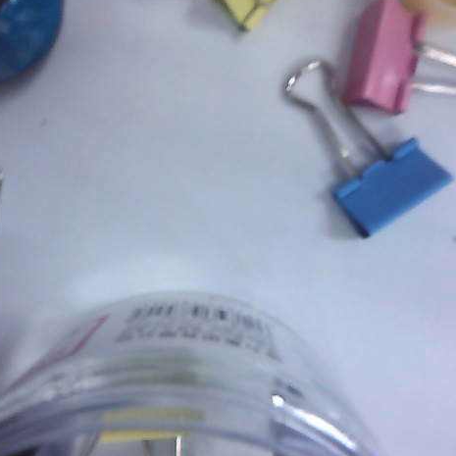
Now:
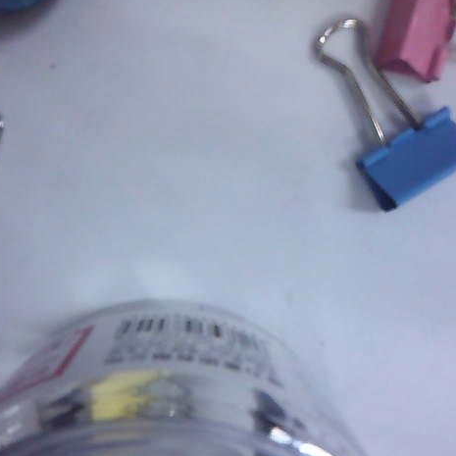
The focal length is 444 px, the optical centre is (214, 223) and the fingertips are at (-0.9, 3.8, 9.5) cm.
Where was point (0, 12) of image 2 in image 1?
out of view
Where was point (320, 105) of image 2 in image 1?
[293, 142]
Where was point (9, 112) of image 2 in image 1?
[6, 164]
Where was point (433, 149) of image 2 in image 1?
[404, 178]
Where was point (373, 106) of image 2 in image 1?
[343, 141]
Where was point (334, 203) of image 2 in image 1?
[314, 231]
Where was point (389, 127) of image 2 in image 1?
[360, 160]
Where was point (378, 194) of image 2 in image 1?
[354, 223]
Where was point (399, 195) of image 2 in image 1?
[373, 224]
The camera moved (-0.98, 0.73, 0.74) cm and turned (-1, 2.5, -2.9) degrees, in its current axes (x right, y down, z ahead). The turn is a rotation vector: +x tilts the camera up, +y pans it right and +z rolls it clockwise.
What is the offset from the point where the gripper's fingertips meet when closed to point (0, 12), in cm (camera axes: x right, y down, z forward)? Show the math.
Same point in image 1: out of view, so can't triangulate
Estimated depth ~ 10.2 cm
Right of the camera = (x - centre x) * depth / focal length = (0 - 214) * 10.2 / 444 = -4.9 cm
Down from the camera = (y - centre y) * depth / focal length = (12 - 223) * 10.2 / 444 = -4.8 cm
Offset = (right, down, depth) - fingertips = (-4.9, -4.8, 10.2) - (-0.9, 3.8, 9.5) = (-4.0, -8.6, 0.7) cm
Between the fingers? no
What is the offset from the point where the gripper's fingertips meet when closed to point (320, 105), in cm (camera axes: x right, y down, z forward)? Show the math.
Same point in image 1: (293, 142)
Lens distortion: small
With the camera's turn undone = (293, 142) rotated by (1, -2.5, 2.9) degrees = (278, 138)
Disparity in x = 278 - 320 = -42 px
Pixels from centre = 278 - 214 = 64 px
Depth = (focal length * move right - pixels from centre * move ahead) / disparity = (444 * (-0.98) - 64 * 0.74) / (-42) = (-435.12 - 47.36) / (-42) = -482.48 / (-42) = 11.5 cm
Right of the camera = (x - centre x) * depth / focal length = (320 - 214) * 11.5 / 444 = 2.7 cm
Down from the camera = (y - centre y) * depth / focal length = (105 - 223) * 11.5 / 444 = -3.1 cm
Offset = (right, down, depth) - fingertips = (2.7, -3.1, 11.5) - (-0.9, 3.8, 9.5) = (3.6, -6.9, 2.0) cm
Between the fingers? no
